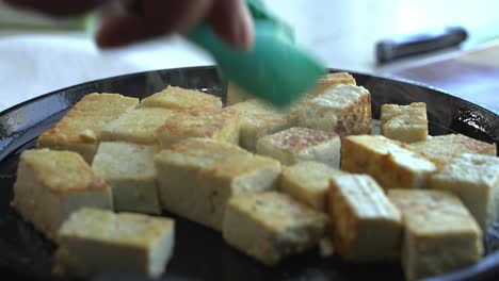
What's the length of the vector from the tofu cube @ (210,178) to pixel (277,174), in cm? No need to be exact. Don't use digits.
two centimetres
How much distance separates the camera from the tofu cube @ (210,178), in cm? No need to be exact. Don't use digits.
twenty-nine centimetres
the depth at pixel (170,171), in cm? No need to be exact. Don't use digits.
thirty centimetres
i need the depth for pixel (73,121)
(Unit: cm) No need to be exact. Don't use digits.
thirty-three centimetres
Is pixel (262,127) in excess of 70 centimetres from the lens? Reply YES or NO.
NO
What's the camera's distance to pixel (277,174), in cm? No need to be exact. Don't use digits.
thirty centimetres
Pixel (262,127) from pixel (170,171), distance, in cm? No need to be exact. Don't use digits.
four centimetres
